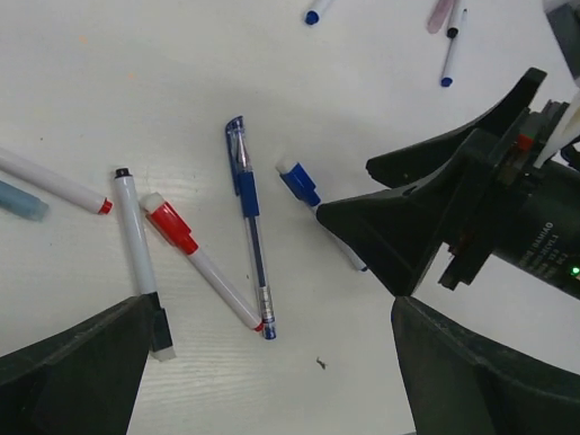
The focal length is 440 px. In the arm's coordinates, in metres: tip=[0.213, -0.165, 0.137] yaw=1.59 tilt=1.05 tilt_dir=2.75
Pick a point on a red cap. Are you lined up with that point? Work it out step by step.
Red cap: at (164, 218)
Going straight down, the gripper lands at: (153, 292)
Offset right in the image ≈ 0.005 m
Offset up in the image ≈ 0.043 m
Image right, in the arm's axes = (cos(yaw), sin(yaw)) = (cos(1.59), sin(1.59)) = (-0.019, 1.000)
Image up, in the arm's axes = (-sin(yaw), cos(yaw)) = (-1.000, -0.019)
Move = offset right × image right + offset up × image up = 0.005 × (-0.019, 1.000) + 0.043 × (-1.000, -0.019) = (-0.043, 0.004) m
Target = tip + move = (0.213, -0.165) + (-0.043, 0.004) = (0.170, -0.161) m
Distance to move = √((-0.043)² + 0.004²) = 0.043 m
Lined up (within 0.02 m)? 0.043 ≥ 0.02, so no
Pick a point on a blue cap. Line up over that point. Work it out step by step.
Blue cap: at (300, 183)
Going straight down, the gripper lands at: (153, 292)
Offset right in the image ≈ 0.099 m
Offset up in the image ≈ 0.072 m
Image right, in the arm's axes = (cos(yaw), sin(yaw)) = (cos(1.59), sin(1.59)) = (-0.019, 1.000)
Image up, in the arm's axes = (-sin(yaw), cos(yaw)) = (-1.000, -0.019)
Move = offset right × image right + offset up × image up = 0.099 × (-0.019, 1.000) + 0.072 × (-1.000, -0.019) = (-0.074, 0.098) m
Target = tip + move = (0.213, -0.165) + (-0.074, 0.098) = (0.139, -0.067) m
Distance to move = √((-0.074)² + 0.098²) = 0.123 m
Lined up before the move (within 0.02 m)? 0.123 ≥ 0.02, so no
